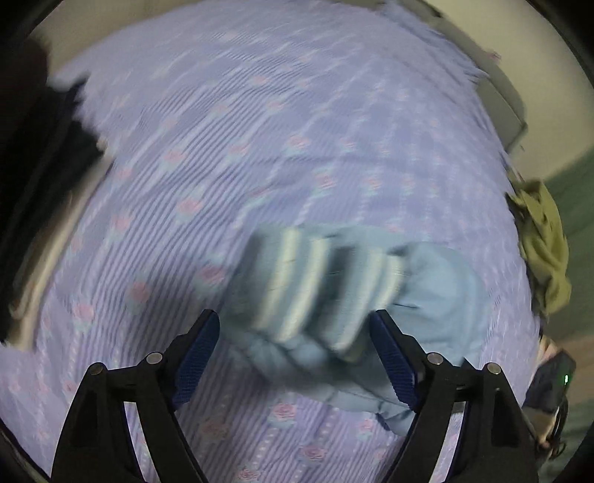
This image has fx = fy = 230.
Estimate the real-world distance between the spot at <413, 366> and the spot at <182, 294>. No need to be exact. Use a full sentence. The Euclidean distance from the spot at <413, 366> to the spot at <182, 294> measures 17 cm.
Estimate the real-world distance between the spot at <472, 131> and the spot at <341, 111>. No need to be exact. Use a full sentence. The Euclidean distance from the spot at <472, 131> to the spot at <341, 111> measures 73 cm.
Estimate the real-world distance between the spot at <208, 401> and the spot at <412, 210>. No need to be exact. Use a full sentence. The Euclidean distance from the spot at <208, 401> to the spot at <412, 210> measures 31 cm.
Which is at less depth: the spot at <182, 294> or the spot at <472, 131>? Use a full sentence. Between the spot at <472, 131> and the spot at <182, 294>, the nearer to the camera turns out to be the spot at <182, 294>.
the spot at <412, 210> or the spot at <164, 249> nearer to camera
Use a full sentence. Between the spot at <164, 249> and the spot at <412, 210>, the nearer to the camera turns out to be the spot at <164, 249>.
